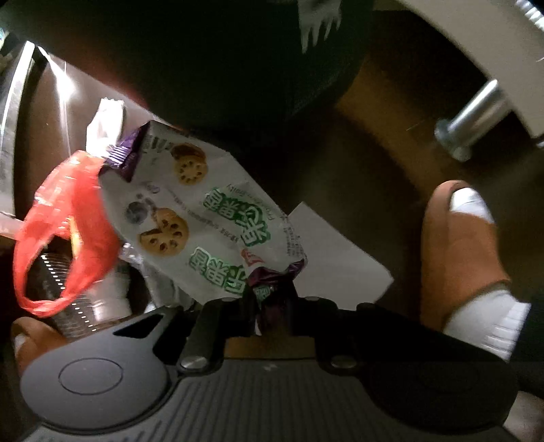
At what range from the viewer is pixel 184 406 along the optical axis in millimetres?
43

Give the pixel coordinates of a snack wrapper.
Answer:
[203, 217]

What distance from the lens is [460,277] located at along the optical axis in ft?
0.627

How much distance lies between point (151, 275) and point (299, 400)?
0.182 metres

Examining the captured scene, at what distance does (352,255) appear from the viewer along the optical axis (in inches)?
9.86

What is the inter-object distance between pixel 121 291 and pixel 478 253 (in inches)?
13.77

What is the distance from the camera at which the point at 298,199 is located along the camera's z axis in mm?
264

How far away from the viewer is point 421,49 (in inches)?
13.85

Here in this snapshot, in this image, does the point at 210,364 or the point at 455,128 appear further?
the point at 455,128

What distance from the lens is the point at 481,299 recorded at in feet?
0.548

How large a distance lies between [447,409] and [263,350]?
8.33 inches

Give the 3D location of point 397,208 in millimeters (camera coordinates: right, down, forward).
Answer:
(148, -20, 266)

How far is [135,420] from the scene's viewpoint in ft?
0.115

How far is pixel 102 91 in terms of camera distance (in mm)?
301

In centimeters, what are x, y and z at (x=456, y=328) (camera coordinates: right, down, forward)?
(18.0, 9.8, 18.1)

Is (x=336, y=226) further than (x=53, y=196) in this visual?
Yes

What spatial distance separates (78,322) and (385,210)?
349 mm
